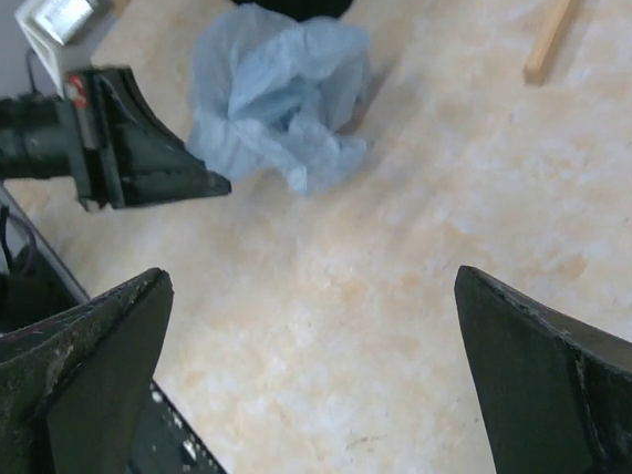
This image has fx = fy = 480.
Quick one: fingertip distance to the trash bag at [281, 70]?
(A) 22.7 centimetres (B) 5.5 centimetres (C) 2.7 centimetres (D) 11.2 centimetres
-> A
